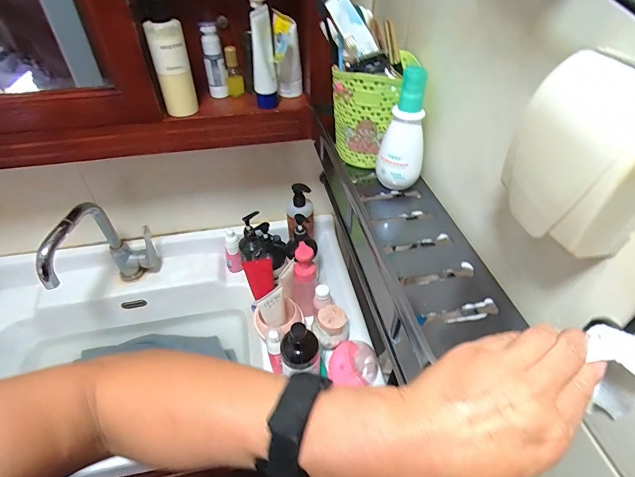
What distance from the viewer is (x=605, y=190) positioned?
0.230 meters

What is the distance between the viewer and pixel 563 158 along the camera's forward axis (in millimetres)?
256

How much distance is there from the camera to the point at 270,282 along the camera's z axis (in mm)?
757

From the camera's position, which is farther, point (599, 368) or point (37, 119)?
point (37, 119)

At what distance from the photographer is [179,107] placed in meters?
0.676

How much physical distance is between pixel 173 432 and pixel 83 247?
77.5 cm

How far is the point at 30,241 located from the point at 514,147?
95.8cm

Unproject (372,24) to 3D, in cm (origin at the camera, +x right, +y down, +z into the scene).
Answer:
(7.3, -28.6, 50.3)

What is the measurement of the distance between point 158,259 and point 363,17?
2.284ft

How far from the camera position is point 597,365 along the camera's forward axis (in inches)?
10.14

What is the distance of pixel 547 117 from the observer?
269 millimetres

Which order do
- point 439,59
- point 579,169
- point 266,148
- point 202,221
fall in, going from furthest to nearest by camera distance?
point 202,221
point 266,148
point 439,59
point 579,169

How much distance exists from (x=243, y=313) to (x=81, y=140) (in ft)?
1.837

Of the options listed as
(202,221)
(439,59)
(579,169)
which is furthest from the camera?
(202,221)

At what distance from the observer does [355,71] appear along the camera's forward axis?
472mm

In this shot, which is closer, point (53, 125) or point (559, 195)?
point (559, 195)

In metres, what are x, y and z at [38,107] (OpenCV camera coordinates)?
(-0.409, -0.192, 0.550)

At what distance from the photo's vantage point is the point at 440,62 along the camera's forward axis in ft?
1.678

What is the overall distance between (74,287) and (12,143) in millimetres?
382

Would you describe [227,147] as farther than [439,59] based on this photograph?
Yes

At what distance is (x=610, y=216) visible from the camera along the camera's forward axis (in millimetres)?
244

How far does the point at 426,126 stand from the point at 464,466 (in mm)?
441

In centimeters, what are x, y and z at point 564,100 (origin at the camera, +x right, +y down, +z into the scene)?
(16.9, -9.4, 25.7)
